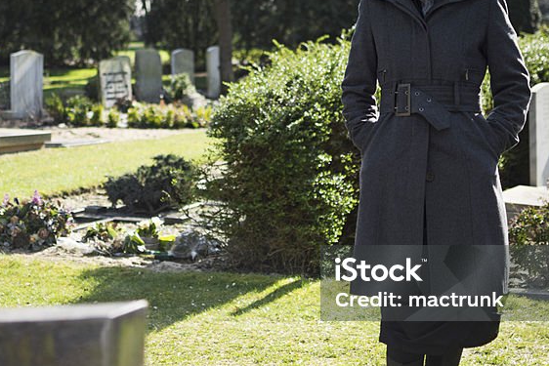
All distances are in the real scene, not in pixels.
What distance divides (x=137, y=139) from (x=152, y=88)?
18.4 feet

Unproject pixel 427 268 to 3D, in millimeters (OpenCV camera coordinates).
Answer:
(547, 308, 3644)

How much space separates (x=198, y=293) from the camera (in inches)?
262

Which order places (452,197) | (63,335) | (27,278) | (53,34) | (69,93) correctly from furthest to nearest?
(53,34) → (69,93) → (27,278) → (452,197) → (63,335)

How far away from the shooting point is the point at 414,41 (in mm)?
3694

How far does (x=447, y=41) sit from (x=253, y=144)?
3571mm

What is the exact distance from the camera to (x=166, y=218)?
373 inches

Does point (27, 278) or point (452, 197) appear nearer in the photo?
point (452, 197)

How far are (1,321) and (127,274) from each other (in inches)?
212

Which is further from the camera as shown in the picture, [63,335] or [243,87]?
[243,87]

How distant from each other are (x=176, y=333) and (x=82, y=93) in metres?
18.6

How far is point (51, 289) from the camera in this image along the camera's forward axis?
261 inches

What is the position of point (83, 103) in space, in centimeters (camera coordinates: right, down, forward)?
(-355, -147, 1853)

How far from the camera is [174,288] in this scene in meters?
6.77

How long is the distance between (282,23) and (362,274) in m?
30.1

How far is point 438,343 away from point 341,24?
29.1m

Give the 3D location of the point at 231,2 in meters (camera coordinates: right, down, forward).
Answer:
(-1.52, -6.32, 35.03)

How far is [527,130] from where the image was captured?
33.0ft

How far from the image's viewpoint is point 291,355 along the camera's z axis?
5299 millimetres

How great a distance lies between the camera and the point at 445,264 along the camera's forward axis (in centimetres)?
366

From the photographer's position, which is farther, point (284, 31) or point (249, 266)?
point (284, 31)

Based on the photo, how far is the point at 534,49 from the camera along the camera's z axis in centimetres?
1241

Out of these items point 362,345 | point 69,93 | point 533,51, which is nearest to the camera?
point 362,345
